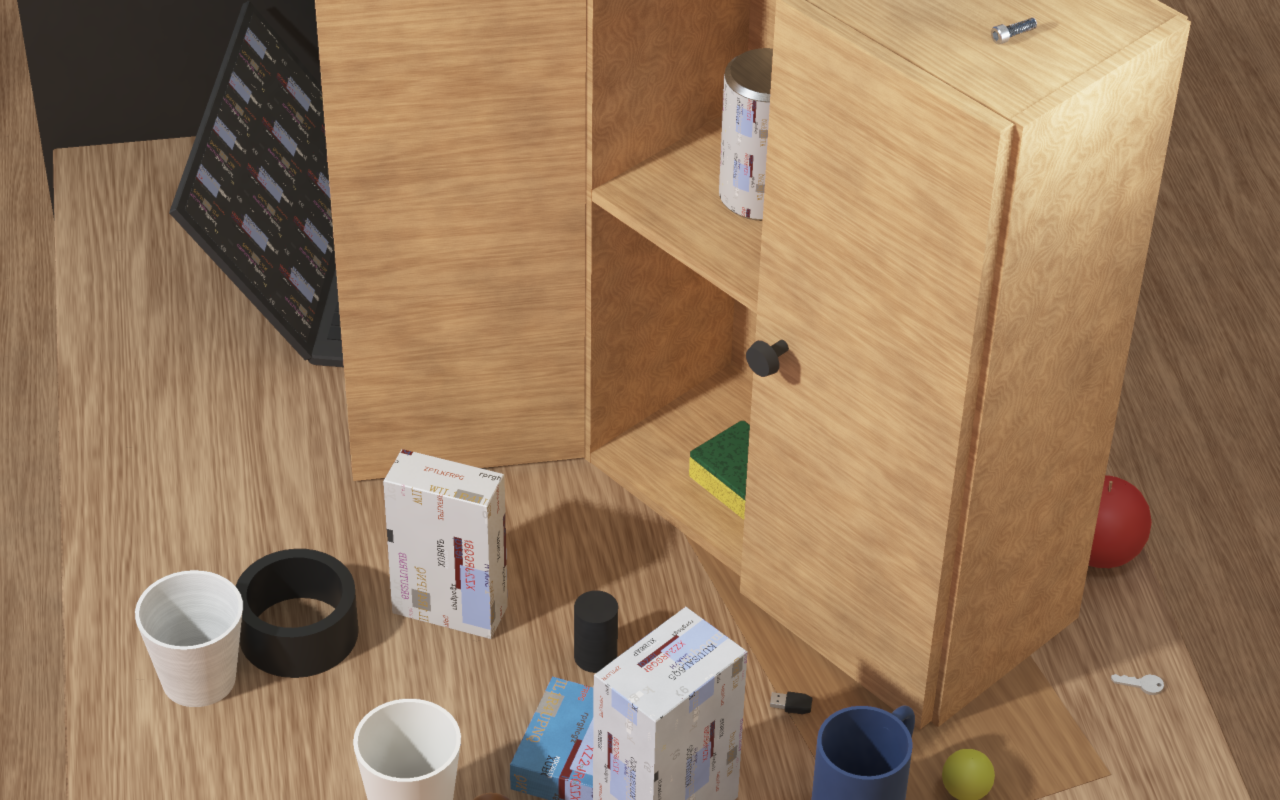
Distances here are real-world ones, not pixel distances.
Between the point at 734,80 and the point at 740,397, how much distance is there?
421 millimetres

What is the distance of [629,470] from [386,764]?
39.8cm

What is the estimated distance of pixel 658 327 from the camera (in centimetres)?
229.3

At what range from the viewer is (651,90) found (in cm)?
211.0

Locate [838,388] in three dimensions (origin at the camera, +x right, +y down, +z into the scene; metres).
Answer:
(0.145, -0.008, 1.976)

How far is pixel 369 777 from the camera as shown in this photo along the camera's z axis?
1.954 m

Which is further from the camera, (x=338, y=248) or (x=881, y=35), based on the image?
(x=338, y=248)

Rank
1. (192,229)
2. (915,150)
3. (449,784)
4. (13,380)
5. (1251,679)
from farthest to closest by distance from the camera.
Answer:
(13,380) > (1251,679) > (192,229) > (449,784) > (915,150)

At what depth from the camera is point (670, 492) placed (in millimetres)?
2287

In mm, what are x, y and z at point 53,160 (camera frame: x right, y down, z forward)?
(-569, -232, 2624)

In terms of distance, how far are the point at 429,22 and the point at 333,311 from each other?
1.672ft

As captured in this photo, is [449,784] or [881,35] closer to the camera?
[881,35]

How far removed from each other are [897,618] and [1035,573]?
12.0cm

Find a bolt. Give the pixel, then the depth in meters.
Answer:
(1012,30), 1.779 meters

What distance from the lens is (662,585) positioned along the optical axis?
7.297 ft

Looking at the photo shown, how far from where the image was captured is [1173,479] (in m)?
3.657

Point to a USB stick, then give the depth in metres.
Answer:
[792, 702], 2.122 metres

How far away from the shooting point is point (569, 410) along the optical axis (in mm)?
2286

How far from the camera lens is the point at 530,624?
219.0cm
